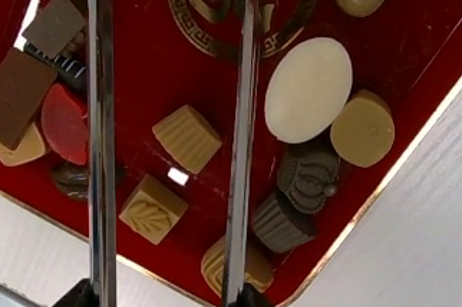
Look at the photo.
Input: Would packing the brown block located at (3,112) away shrink the tally of items right of the gripper in the camera's view?
Output: No
Input: Trimming one side off the image so that the brown block located at (3,112) stays in, which side goes, the right or left?
Output: Right
